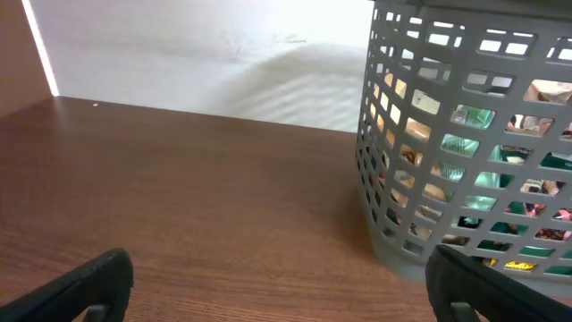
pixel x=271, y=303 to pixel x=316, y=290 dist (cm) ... 5
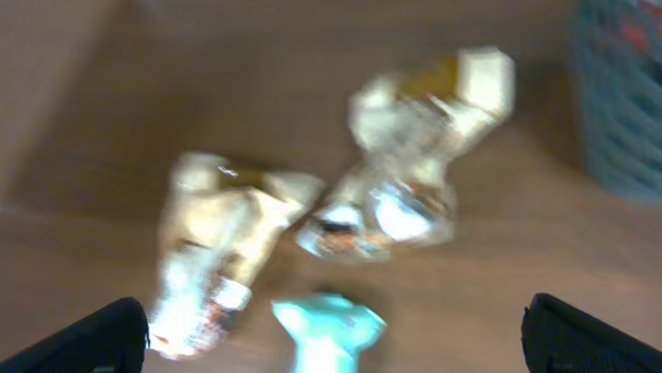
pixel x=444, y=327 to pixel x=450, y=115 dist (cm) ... 17
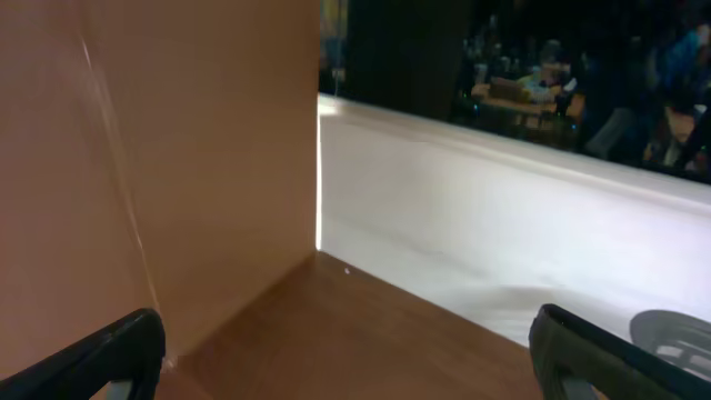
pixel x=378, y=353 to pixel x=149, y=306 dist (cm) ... 41
